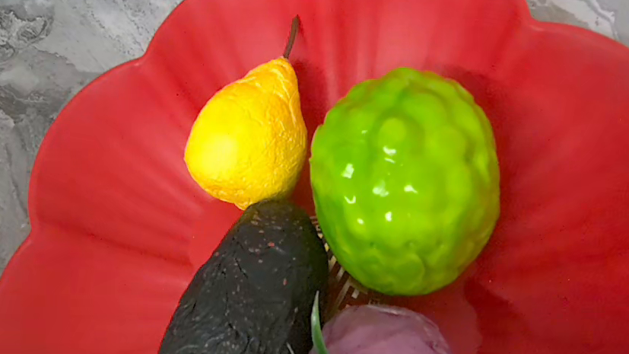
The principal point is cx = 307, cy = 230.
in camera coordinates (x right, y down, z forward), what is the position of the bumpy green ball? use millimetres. (37, -17, 154)
